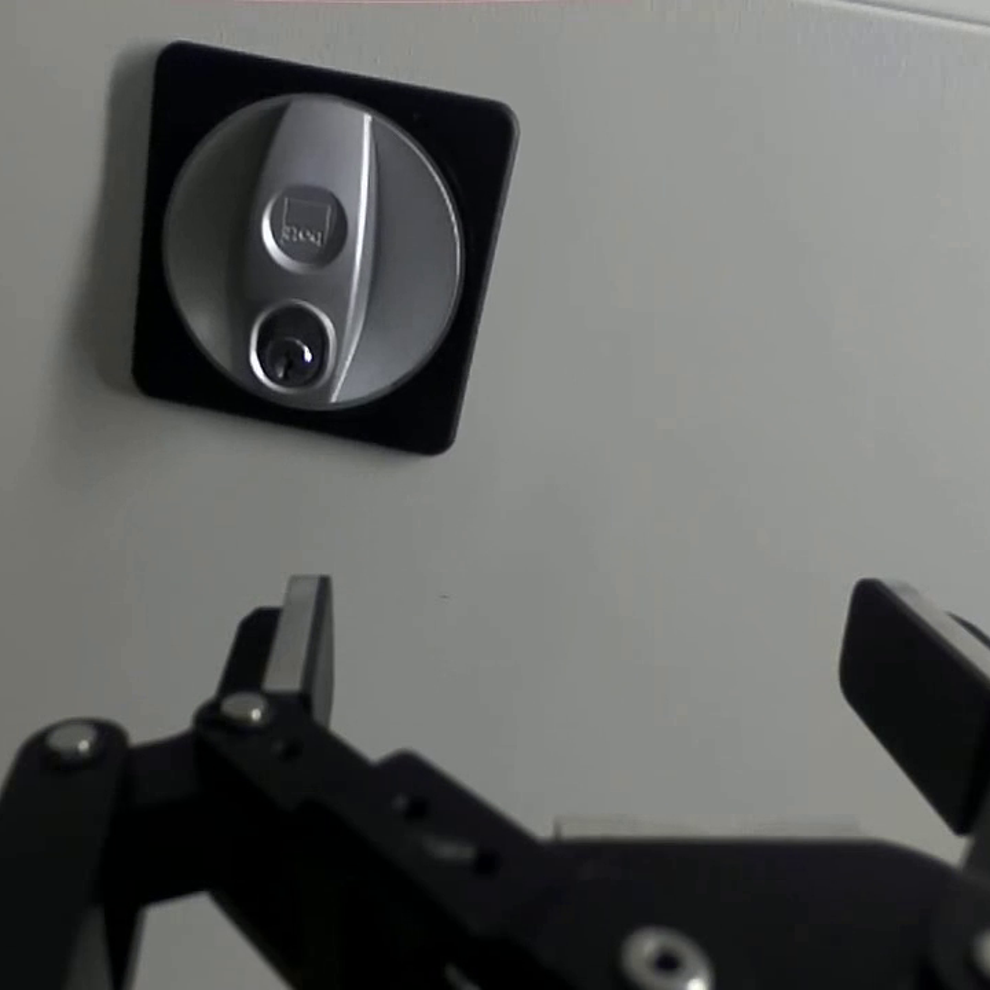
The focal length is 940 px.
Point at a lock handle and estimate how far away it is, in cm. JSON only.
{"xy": [307, 226], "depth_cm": 22.8}
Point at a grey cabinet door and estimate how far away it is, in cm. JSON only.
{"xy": [701, 345], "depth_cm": 24.3}
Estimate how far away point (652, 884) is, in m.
0.08
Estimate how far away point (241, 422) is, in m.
0.26
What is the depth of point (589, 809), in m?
0.29
